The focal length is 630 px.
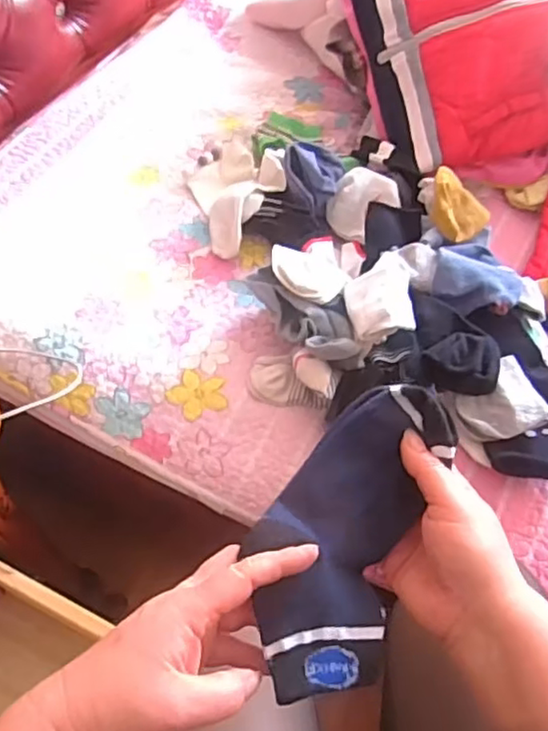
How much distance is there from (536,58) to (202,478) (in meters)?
0.608

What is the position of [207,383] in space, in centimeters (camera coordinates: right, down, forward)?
(-6.9, 2.0, 67.2)

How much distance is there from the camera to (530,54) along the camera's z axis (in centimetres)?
72.9

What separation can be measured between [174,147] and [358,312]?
0.404 m

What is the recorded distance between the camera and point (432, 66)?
0.749 m

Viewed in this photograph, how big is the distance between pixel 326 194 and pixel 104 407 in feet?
1.148

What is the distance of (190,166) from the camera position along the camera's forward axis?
0.826m

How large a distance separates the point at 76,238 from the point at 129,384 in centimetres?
20.8

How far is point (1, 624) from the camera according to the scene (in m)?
0.664

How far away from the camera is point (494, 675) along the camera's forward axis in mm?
335

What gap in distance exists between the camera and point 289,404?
2.143ft

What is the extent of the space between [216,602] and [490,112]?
2.183 ft

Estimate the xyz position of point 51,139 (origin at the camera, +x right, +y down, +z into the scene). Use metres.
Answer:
(-0.284, -0.289, 0.853)

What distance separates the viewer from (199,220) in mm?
803

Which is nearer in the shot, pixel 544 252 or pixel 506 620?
pixel 506 620

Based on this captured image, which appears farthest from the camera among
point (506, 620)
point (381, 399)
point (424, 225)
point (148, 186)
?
point (148, 186)

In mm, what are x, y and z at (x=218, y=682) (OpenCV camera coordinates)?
(-29, 163, 323)

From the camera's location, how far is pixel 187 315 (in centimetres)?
73.1

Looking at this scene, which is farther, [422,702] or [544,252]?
[544,252]

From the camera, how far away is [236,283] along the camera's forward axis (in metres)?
0.753

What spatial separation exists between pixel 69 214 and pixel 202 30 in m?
0.395

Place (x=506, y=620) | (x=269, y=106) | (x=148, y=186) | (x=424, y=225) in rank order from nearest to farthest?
(x=506, y=620), (x=424, y=225), (x=148, y=186), (x=269, y=106)

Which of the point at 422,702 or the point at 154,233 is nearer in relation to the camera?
the point at 422,702
